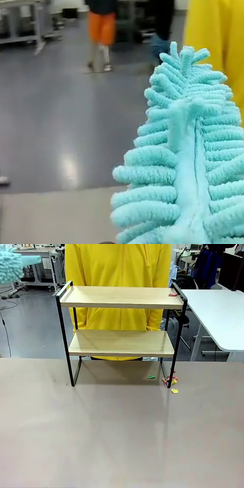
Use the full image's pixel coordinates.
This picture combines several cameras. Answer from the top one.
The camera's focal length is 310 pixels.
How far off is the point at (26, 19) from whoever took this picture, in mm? 5053 mm, roughly.
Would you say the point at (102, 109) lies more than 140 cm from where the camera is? Yes.
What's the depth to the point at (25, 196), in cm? Depth: 194.2 cm.
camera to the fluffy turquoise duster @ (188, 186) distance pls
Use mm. 99 mm.
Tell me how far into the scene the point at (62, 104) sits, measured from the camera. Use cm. Estimated at 296.0 cm.
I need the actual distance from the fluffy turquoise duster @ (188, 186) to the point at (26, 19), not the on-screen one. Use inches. About 218.9 in apart.
